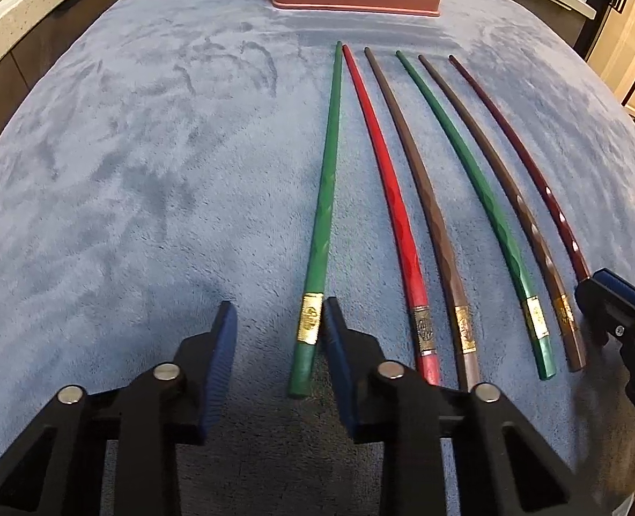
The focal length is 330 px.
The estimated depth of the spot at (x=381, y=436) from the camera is 2.8 inches.
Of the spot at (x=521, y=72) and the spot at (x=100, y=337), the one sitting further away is the spot at (x=521, y=72).
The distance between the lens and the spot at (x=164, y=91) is 7.0 inches.
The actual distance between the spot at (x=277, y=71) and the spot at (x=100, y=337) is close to 7.4 inches.
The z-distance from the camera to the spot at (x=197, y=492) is 3.6 inches.
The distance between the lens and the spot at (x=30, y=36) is 7.9 inches.
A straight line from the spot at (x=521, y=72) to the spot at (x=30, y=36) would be 21.0 inches long.
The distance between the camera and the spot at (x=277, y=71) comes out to 7.6 inches.
